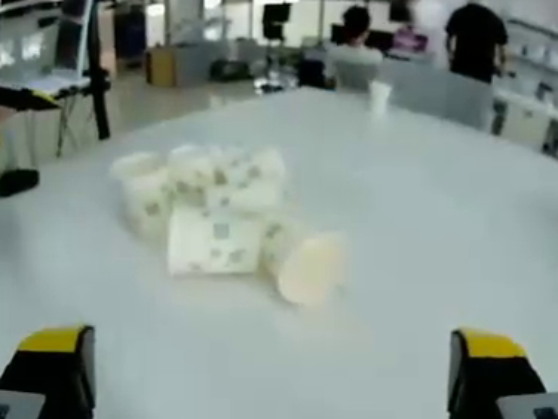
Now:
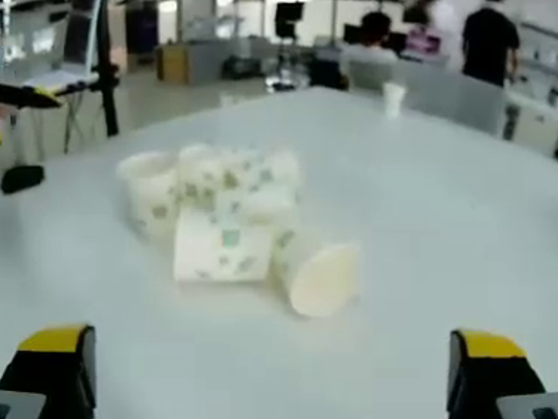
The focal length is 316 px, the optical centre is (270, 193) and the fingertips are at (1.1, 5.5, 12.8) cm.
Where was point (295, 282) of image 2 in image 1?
[283, 273]
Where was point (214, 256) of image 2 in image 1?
[206, 249]
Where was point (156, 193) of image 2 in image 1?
[149, 192]
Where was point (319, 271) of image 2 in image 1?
[306, 262]
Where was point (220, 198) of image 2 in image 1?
[210, 194]
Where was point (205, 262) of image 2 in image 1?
[197, 255]
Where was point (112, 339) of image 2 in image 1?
[109, 337]
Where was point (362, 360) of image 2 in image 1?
[352, 348]
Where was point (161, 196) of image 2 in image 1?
[153, 194]
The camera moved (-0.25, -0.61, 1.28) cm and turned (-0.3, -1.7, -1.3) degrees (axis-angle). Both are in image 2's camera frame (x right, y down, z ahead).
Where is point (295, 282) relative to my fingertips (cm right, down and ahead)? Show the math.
Match in image 1: (283, 273)
Lens distortion: too large to triangulate
Depth by eye ≈ 24.2 cm
Right of the camera ≈ 2.0 cm
Down from the camera ≈ 7.0 cm
Offset = (right, down, depth) − fingertips = (2.0, 7.0, 24.2) − (1.1, 5.5, 12.8) = (0.9, 1.5, 11.4) cm
If I closed now, would that point be between the fingertips? no
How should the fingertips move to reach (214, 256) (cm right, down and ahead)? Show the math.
Match in image 1: (206, 249)
Lens distortion: small
Without the rotation = (206, 249) rotated by (0.3, 1.7, 1.3) degrees = (215, 246)
Disparity in y = 246 − 256 = -10 px
Pixels from centre = 246 − 193 = 53 px
Depth = (focal length × move down − pixels from centre × move ahead) ÷ disparity = (316 × (-0.61) − 53 × 1.28) ÷ (-10) = (-192.76 − 67.84) ÷ (-10) = -260.6 ÷ (-10) = 26.1 cm
Right of the camera = (x − centre x) × depth ÷ focal length = (214 − 270) × 26.1 ÷ 316 = -4.6 cm
Down from the camera = (y − centre y) × depth ÷ focal length = (256 − 193) × 26.1 ÷ 316 = 5.2 cm
Offset = (right, down, depth) − fingertips = (-4.6, 5.2, 26.1) − (1.1, 5.5, 12.8) = (-5.7, -0.3, 13.3) cm
If I closed now, would that point be between the fingertips? no
